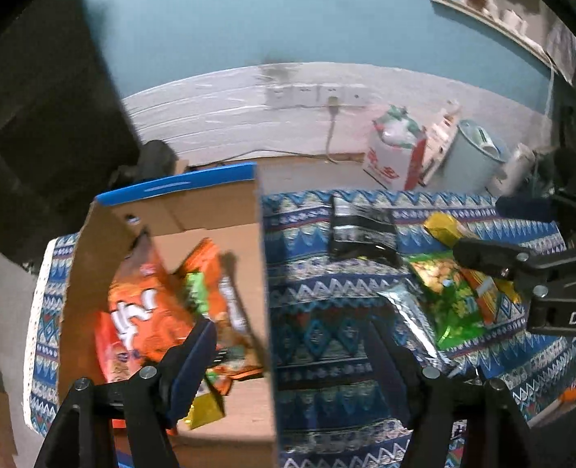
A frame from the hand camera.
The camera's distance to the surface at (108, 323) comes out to 0.221 meters.
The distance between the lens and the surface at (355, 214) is 0.277 meters.
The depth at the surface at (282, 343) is 0.250 meters.
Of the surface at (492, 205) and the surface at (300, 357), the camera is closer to the surface at (300, 357).
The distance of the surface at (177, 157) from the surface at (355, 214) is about 0.807 meters.
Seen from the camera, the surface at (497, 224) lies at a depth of 0.322 meters.
